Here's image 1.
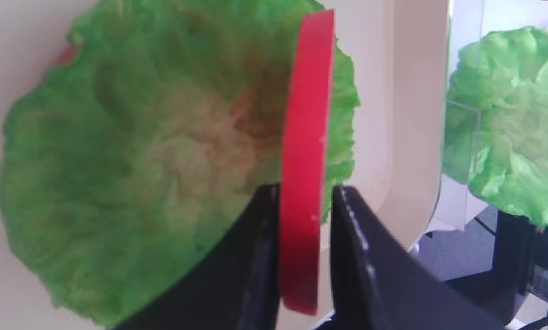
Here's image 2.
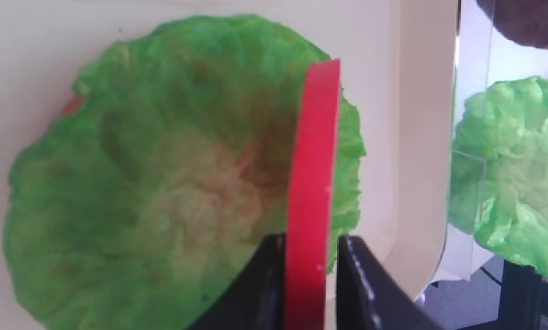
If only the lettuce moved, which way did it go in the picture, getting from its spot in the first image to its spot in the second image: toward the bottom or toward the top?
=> Toward the bottom.
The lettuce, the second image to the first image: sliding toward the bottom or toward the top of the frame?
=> Toward the top.
